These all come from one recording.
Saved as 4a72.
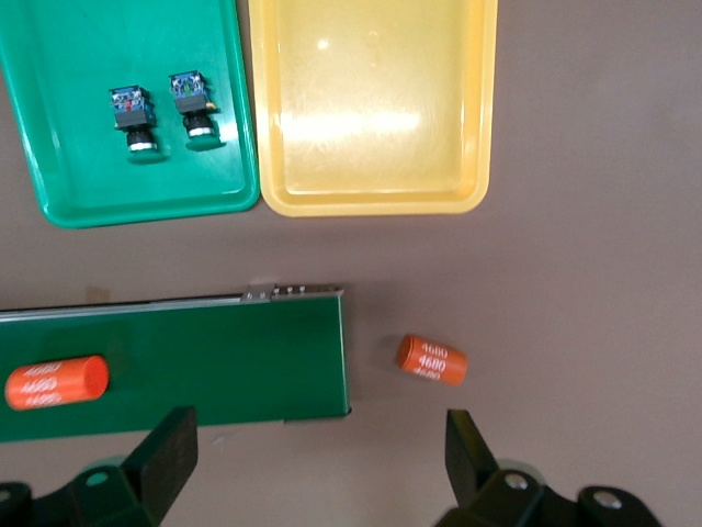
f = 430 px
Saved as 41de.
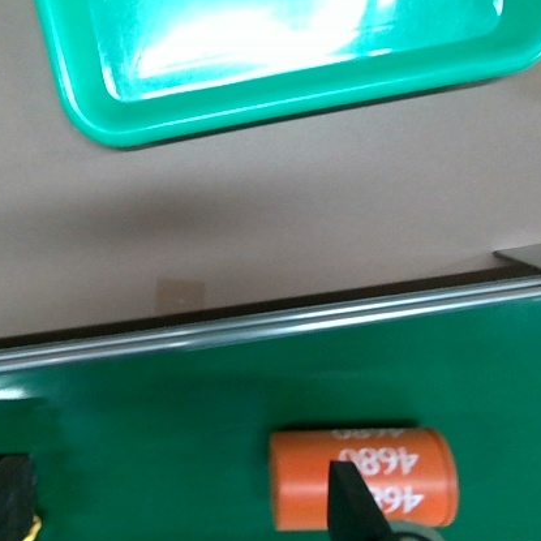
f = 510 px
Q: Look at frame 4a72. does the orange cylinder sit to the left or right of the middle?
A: left
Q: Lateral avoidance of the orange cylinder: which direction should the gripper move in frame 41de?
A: left
